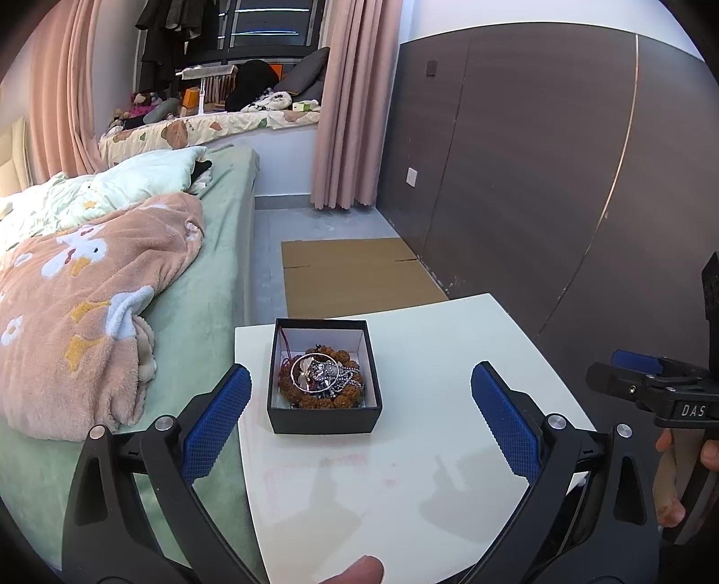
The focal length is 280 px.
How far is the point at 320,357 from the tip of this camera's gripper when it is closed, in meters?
0.189

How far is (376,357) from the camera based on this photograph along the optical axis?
0.355 m

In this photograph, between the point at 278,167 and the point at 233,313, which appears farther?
the point at 278,167

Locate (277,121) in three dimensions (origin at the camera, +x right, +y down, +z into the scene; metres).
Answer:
(-0.495, -1.000, 1.387)

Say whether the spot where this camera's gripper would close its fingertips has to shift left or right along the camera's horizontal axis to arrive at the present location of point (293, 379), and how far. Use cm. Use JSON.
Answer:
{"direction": "left", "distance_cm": 7.0}

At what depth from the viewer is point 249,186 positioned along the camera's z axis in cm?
98.3

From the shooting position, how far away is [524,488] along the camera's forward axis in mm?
209

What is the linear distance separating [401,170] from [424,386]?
143.7cm

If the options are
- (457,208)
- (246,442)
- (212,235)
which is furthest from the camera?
(457,208)

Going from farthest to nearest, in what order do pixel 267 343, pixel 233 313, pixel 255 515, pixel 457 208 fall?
pixel 457 208 → pixel 233 313 → pixel 267 343 → pixel 255 515

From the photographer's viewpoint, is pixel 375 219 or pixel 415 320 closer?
pixel 415 320

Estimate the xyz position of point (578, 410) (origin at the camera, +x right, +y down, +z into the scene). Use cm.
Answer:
(32.6, 18.3, 28.5)

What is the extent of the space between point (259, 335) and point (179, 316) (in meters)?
0.139

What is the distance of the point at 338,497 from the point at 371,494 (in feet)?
0.106

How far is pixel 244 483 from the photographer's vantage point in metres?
0.205

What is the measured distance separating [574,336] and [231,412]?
838 millimetres

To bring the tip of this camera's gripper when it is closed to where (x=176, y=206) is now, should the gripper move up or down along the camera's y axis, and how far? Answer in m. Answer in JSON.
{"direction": "up", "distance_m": 0.221}

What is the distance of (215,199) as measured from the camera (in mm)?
716

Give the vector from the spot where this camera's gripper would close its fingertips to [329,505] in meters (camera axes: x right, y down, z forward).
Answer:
(-0.028, 0.169, 0.069)

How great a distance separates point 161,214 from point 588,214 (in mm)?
1024

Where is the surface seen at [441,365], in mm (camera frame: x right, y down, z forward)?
(111, 104, 356)

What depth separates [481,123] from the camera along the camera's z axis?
33.56 inches

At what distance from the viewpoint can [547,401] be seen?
1.002 ft

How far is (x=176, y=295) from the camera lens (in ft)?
1.289

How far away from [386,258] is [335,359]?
3.731ft

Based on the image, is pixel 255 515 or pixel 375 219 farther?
pixel 375 219

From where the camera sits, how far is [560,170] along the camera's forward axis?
58.7 cm
